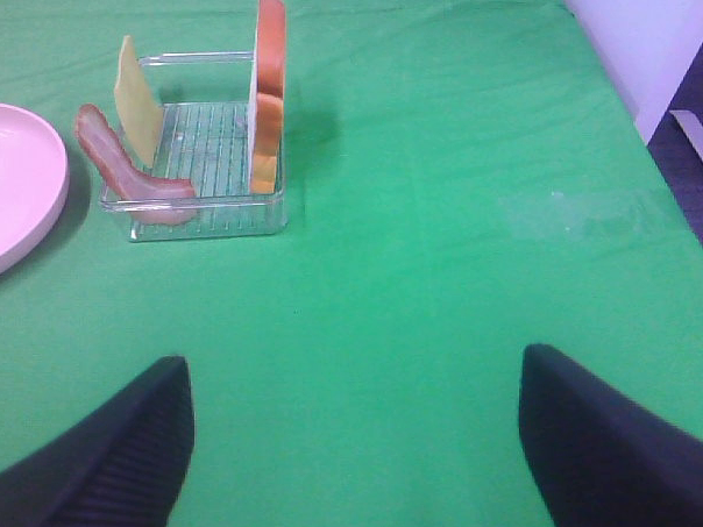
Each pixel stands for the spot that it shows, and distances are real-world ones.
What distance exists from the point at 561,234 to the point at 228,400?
0.29 metres

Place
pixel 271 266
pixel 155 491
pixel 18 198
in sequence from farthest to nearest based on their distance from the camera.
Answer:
pixel 18 198, pixel 271 266, pixel 155 491

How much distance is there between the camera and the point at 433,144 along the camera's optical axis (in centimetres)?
53.3

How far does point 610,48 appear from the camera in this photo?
655mm

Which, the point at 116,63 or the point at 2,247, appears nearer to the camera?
the point at 2,247

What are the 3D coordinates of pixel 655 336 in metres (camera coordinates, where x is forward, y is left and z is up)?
(0.413, -0.212, -0.051)

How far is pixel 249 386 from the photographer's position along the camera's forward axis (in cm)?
38.4

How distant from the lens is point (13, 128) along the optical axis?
510 millimetres

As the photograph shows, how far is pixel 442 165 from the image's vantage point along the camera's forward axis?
1.694ft

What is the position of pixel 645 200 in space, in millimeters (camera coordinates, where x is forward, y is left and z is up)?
(494, -247, 53)

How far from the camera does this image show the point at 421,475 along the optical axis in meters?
0.35

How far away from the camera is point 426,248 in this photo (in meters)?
0.46

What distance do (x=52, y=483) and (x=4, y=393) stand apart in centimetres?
36.1

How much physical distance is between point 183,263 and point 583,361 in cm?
29.7

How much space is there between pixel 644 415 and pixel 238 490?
0.978 feet

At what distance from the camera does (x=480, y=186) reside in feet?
1.64

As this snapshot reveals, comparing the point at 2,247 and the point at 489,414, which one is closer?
the point at 489,414
